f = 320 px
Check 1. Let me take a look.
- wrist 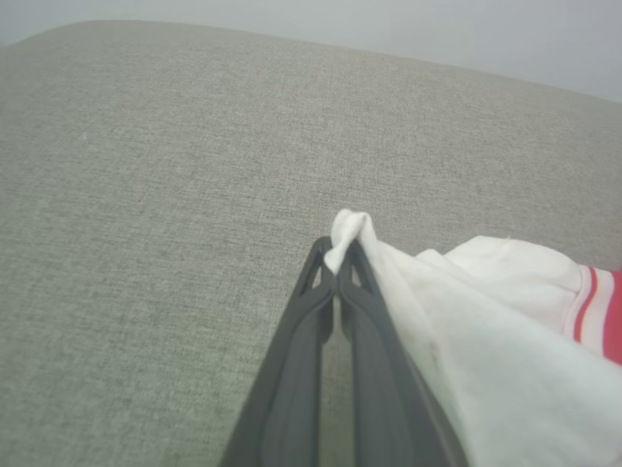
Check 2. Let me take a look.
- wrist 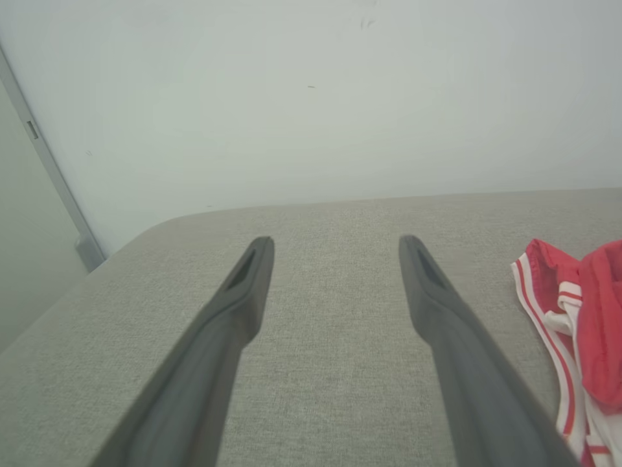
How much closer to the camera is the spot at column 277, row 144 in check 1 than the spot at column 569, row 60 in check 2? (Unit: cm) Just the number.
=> 26.6
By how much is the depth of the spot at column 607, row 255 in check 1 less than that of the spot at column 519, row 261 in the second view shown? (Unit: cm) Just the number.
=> 8.6
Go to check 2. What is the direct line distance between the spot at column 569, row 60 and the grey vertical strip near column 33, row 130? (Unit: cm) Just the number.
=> 108.0
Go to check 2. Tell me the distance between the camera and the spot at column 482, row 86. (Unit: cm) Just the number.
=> 52.1
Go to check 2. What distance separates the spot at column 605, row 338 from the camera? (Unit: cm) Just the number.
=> 16.2
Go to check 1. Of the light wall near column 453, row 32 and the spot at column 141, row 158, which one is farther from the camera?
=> light wall near column 453, row 32
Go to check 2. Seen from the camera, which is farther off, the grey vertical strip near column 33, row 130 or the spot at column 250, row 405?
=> grey vertical strip near column 33, row 130
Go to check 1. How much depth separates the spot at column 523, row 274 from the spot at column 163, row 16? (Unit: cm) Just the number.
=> 37.2
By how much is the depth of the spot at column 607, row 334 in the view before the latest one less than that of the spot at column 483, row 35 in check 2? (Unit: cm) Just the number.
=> 36.0
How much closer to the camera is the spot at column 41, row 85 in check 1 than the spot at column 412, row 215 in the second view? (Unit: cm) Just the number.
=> 16.7
